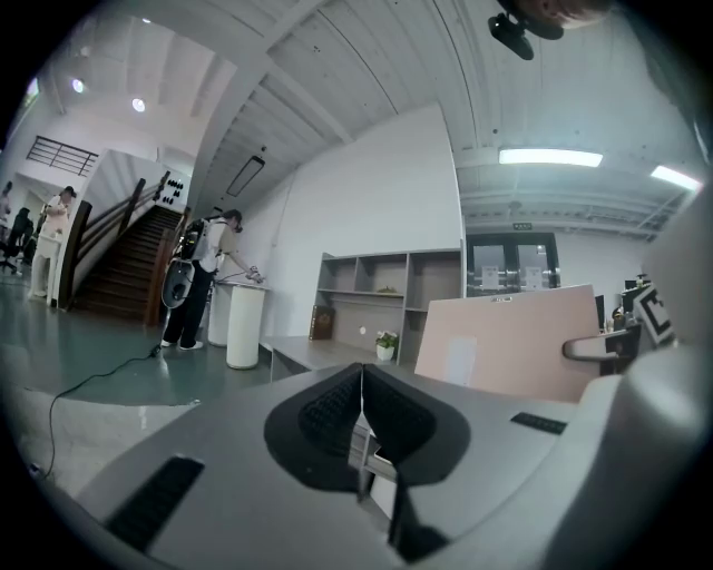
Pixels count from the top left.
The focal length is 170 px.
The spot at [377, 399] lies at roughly 0.09 meters from the camera.
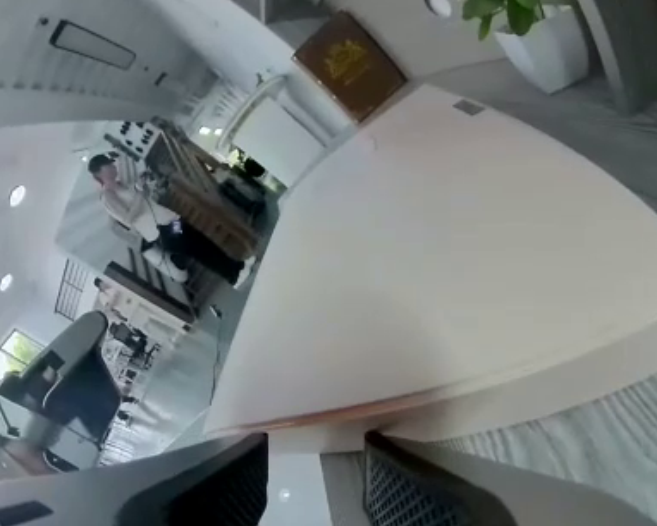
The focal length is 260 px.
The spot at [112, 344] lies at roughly 3.89 meters from the camera.
